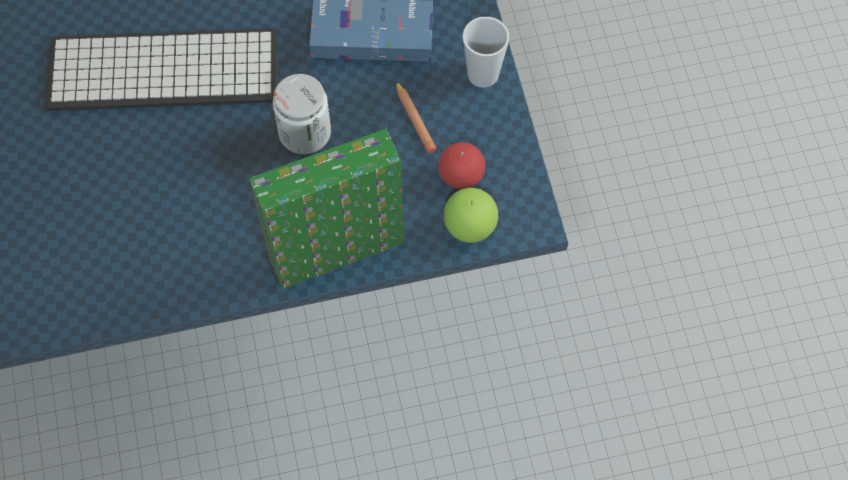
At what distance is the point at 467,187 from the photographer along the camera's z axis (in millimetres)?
2068

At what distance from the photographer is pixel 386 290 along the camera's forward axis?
105.46 inches

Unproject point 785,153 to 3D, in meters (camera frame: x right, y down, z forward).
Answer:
(0.735, -0.176, 2.803)

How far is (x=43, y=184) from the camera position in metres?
2.099

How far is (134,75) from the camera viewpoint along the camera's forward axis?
2.158 meters

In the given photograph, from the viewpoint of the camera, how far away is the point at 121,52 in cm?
217.5

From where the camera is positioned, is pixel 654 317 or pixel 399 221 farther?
pixel 654 317

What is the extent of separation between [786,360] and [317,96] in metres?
1.122

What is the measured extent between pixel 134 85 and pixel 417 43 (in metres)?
0.446

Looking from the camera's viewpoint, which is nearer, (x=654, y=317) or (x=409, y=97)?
(x=409, y=97)

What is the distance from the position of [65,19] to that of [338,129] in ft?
1.601

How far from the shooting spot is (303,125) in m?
2.033

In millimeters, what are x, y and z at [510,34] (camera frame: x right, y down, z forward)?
(183, -435, 2919)

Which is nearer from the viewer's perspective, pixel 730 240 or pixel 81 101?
pixel 81 101

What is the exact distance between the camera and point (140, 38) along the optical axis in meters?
2.186

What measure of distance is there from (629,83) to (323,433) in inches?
38.21

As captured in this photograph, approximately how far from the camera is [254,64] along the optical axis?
85.30 inches
